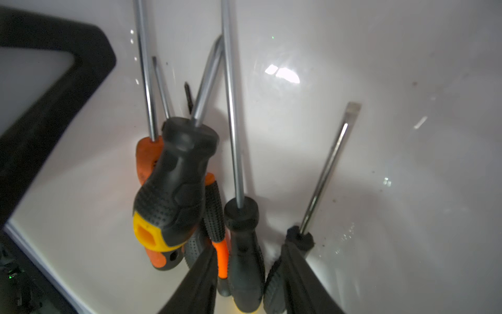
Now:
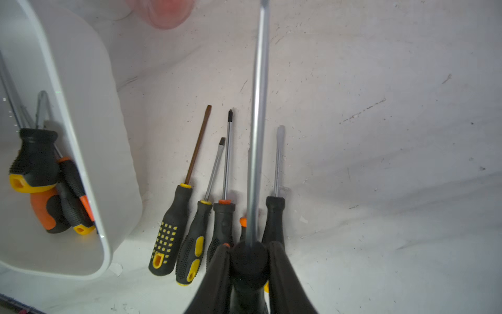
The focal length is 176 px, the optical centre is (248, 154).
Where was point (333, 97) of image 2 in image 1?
out of view
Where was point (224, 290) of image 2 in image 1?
on the gripper
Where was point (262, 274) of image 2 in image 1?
on the gripper
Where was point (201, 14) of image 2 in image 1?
out of view
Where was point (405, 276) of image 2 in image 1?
out of view
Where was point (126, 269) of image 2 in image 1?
out of view
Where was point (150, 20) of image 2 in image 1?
out of view
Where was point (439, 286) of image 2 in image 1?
out of view
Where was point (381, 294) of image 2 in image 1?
out of view
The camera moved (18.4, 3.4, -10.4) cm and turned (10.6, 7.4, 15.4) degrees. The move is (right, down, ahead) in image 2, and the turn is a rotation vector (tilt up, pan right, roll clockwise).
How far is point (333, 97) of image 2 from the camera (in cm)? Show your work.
Match in image 1: out of view, so can't triangulate
Estimated depth: about 20.4 cm
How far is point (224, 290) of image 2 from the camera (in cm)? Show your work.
Match in image 1: it moves with the camera, so can't triangulate
Estimated depth: about 6.4 cm
